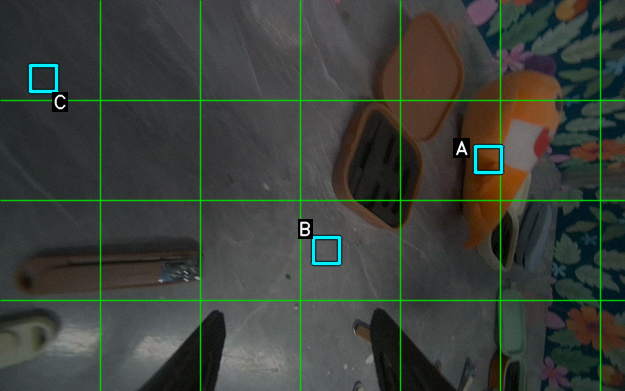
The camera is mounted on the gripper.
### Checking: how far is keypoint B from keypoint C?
0.221 m

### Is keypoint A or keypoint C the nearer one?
keypoint C

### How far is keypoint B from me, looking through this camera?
0.214 m

